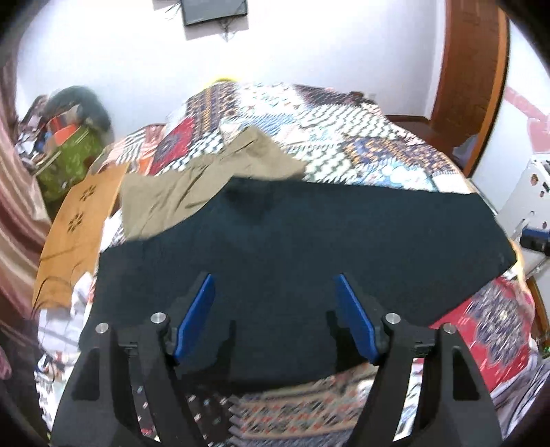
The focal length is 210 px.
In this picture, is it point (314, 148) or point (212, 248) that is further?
point (314, 148)

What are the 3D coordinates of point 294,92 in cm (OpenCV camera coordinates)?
(6.4, -44.7, 63.3)

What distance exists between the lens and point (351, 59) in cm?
123.6

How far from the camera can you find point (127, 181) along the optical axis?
13.73 inches

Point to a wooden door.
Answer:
[471,86]

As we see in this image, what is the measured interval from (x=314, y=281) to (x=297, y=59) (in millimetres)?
1596

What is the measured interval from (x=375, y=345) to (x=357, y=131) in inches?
19.53

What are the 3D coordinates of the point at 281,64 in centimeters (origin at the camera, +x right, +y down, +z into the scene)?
(3.8, -112.5, 120.6)

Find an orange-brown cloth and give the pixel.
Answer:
[76, 234]

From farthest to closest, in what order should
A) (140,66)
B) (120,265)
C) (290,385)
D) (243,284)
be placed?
(140,66) → (120,265) → (243,284) → (290,385)

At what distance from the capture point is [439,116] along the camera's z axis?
149.5 centimetres

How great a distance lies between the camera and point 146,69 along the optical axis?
94.0cm

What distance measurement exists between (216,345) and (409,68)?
2359mm

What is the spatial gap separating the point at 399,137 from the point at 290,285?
0.499 metres

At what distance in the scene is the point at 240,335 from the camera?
0.157m

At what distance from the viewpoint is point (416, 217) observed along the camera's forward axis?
9.05 inches

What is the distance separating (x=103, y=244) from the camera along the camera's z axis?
0.890ft

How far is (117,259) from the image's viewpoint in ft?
0.773

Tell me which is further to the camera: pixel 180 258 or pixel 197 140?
pixel 197 140
